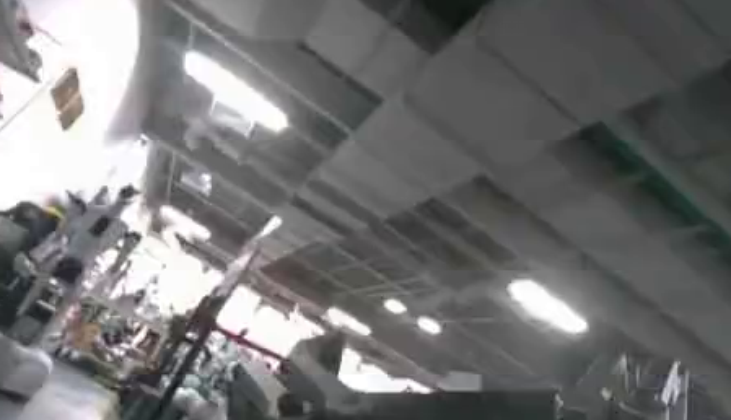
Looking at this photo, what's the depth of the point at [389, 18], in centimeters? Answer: 455.4 cm
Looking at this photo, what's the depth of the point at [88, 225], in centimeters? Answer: 418.8 cm
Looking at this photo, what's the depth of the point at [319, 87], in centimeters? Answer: 562.1 cm
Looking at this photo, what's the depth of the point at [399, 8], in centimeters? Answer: 456.4 cm
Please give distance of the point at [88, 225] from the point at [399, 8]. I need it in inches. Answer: 116.6 in
